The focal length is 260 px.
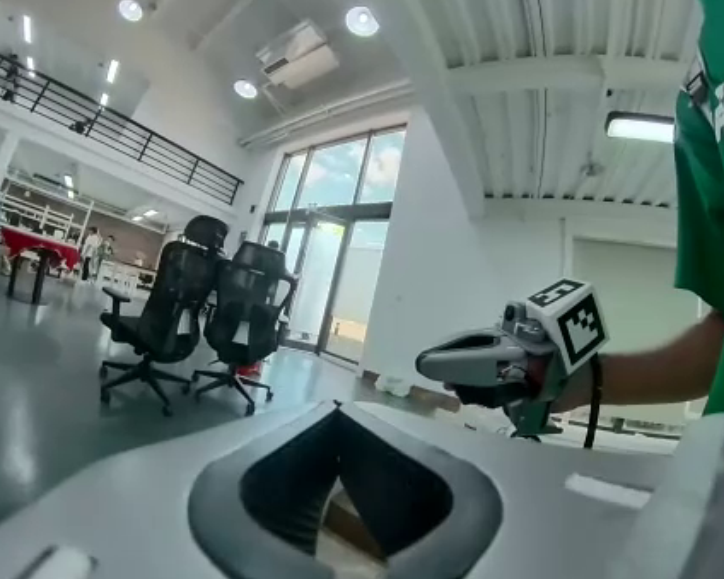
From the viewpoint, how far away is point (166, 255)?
1.127 m

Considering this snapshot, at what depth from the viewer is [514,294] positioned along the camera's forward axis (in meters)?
2.750

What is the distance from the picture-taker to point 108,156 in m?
3.121

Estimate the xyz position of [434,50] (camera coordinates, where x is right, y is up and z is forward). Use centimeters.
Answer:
(47.0, 140.7, 116.9)

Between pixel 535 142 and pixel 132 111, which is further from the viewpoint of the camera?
pixel 132 111

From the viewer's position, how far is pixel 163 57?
3.246 meters

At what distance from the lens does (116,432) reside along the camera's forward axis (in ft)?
2.755

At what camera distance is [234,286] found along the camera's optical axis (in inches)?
58.91

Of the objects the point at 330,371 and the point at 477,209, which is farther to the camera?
the point at 330,371

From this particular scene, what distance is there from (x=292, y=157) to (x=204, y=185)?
2199 mm

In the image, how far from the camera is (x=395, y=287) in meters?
3.439

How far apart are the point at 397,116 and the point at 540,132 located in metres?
3.002

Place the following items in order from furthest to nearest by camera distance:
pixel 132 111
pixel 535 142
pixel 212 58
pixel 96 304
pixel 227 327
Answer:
pixel 212 58
pixel 132 111
pixel 96 304
pixel 535 142
pixel 227 327

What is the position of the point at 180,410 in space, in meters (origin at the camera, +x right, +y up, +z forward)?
(-1.101, -0.773, 1.297)

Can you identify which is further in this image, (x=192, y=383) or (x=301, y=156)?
(x=301, y=156)

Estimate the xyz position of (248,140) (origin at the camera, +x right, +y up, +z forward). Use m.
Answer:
(-2.793, 3.728, 5.483)

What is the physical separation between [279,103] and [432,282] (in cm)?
497.7

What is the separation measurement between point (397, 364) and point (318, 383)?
1051mm

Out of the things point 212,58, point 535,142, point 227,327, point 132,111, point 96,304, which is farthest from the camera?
point 212,58

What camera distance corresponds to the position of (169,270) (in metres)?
1.150

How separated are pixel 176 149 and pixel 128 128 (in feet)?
3.658

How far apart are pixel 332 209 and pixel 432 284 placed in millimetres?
2414

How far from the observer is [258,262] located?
4.836ft
